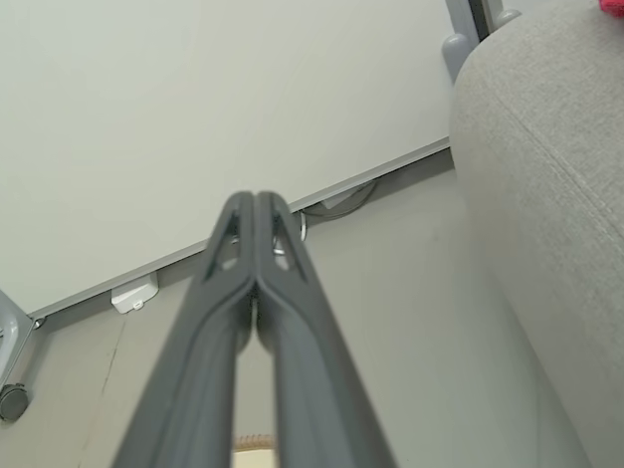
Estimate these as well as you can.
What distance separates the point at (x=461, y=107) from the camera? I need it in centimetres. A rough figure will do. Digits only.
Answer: 47
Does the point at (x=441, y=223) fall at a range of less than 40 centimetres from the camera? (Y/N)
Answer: N
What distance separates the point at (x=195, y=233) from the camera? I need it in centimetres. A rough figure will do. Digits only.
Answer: 89
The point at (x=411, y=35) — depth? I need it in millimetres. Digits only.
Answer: 718
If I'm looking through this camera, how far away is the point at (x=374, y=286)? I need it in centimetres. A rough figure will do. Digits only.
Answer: 78
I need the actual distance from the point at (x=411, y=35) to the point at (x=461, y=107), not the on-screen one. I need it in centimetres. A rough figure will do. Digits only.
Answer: 30
